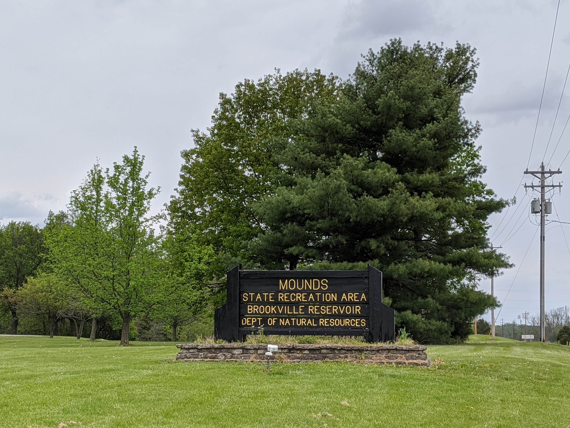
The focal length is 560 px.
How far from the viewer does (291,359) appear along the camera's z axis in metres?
12.2

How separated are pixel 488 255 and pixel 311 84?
14.4 metres

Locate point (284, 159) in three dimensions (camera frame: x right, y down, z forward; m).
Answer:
(-0.03, -2.50, 25.83)

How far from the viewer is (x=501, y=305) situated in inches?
964

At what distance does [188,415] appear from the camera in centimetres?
716

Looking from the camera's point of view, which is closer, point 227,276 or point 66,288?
point 227,276

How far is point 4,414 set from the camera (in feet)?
23.0

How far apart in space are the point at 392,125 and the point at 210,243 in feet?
40.3

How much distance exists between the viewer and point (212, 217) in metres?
31.0

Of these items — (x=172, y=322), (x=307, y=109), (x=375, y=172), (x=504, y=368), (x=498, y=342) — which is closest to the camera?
(x=504, y=368)

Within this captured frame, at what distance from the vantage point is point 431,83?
1020 inches

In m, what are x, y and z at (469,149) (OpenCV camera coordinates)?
(11.60, -4.04, 35.66)

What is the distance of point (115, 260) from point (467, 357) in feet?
56.3

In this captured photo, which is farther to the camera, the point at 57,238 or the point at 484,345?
the point at 57,238

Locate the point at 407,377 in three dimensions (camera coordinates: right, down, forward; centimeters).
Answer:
(228, 304, 1050)

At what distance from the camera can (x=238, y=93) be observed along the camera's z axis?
32737 millimetres

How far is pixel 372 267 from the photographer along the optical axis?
13059 mm

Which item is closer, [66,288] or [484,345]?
[484,345]

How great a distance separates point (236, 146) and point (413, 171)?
37.6 feet

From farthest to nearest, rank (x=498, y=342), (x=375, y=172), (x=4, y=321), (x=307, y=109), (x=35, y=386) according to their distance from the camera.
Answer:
(x=4, y=321), (x=498, y=342), (x=307, y=109), (x=375, y=172), (x=35, y=386)

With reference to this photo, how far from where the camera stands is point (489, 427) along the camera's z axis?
709 cm

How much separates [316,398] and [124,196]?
2126cm

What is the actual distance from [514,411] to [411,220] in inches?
583
